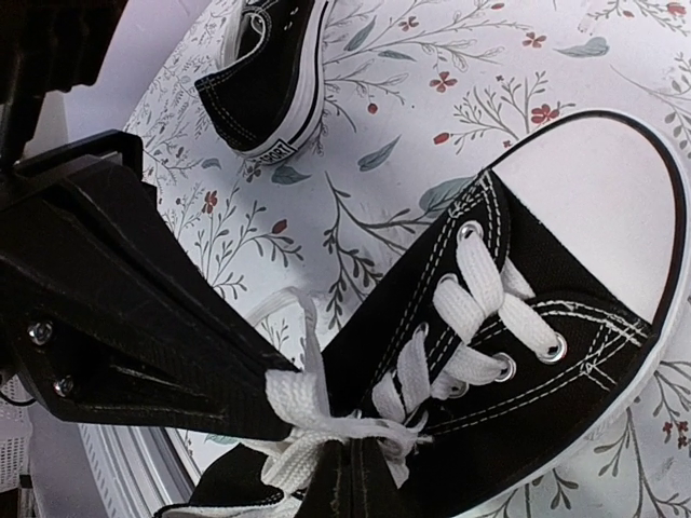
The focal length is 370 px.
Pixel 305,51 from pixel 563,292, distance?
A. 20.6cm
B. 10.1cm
A
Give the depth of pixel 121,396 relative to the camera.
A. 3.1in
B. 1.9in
A
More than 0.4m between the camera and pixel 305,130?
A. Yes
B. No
B
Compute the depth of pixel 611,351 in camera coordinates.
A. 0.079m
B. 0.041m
A
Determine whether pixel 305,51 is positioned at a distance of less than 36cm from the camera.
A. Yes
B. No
A
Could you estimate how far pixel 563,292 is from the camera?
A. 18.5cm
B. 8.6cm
B
